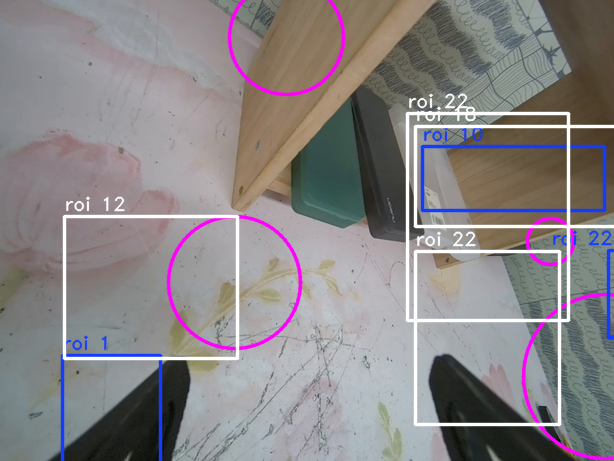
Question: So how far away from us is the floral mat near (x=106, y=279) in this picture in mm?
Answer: I'd estimate 189 millimetres.

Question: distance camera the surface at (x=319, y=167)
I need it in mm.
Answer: About 230 millimetres from the camera.

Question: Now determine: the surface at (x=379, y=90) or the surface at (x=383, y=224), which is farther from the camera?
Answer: It's the surface at (x=379, y=90).

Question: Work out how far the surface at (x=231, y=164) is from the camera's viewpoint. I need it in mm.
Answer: Depth: 288 millimetres.

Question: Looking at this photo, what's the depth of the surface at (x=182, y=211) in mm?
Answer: I'd estimate 237 millimetres.

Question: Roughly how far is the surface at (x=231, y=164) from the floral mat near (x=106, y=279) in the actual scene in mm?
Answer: I get 155 millimetres.

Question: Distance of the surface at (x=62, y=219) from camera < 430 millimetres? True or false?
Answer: True.

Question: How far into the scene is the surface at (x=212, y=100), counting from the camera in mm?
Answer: Approximately 305 millimetres.

